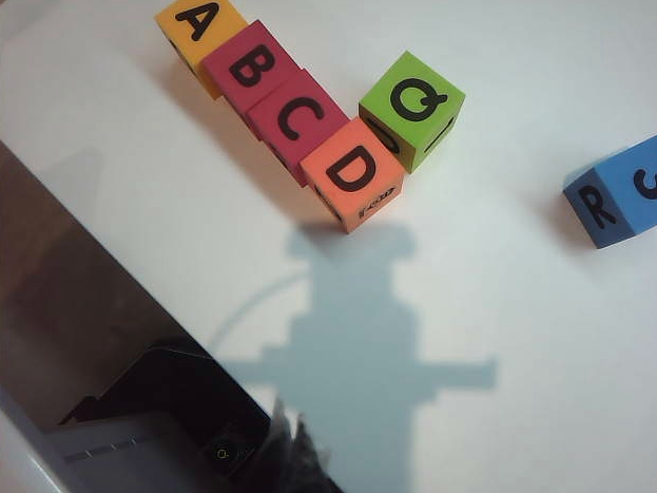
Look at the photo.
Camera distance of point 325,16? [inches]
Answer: About 15.4 inches.
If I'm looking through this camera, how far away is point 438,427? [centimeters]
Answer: It's 33.1 centimeters away.
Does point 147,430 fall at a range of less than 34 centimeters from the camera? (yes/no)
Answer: no
